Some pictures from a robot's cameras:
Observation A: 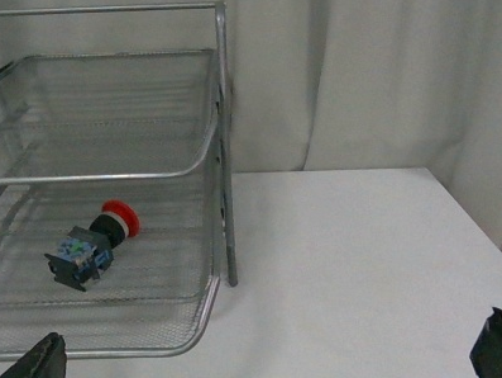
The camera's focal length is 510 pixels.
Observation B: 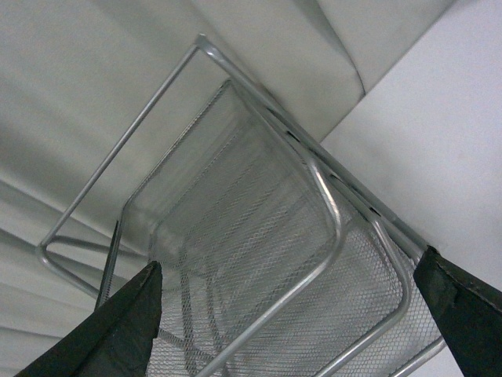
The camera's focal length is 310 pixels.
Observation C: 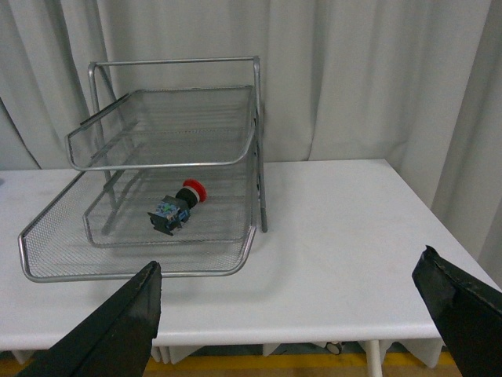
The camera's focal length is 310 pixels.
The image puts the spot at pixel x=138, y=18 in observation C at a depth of 0.578 meters.
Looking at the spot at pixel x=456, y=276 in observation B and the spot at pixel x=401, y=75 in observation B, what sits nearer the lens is the spot at pixel x=456, y=276 in observation B.
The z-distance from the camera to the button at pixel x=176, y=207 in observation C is 0.416 meters.
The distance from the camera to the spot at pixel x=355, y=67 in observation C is 0.639 meters.
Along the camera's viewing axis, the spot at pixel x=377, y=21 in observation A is 0.669 meters out.
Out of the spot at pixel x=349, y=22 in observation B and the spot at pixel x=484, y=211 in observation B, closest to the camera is the spot at pixel x=484, y=211 in observation B.
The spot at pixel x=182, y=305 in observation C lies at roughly 0.413 meters from the camera.
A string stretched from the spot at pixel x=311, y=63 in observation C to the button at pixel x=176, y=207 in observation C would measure 0.420 meters.
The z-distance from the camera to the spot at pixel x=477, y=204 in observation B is 0.300 meters.
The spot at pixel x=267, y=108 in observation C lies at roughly 0.680 meters from the camera.
